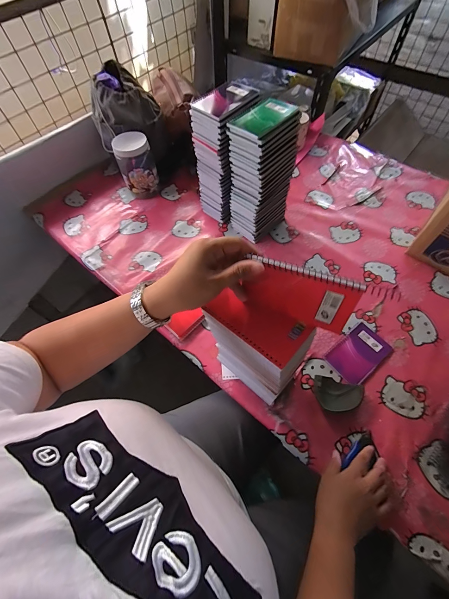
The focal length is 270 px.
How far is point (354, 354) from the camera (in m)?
0.584
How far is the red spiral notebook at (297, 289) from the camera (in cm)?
32.4
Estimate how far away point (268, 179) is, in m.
0.617
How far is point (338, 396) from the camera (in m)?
0.515
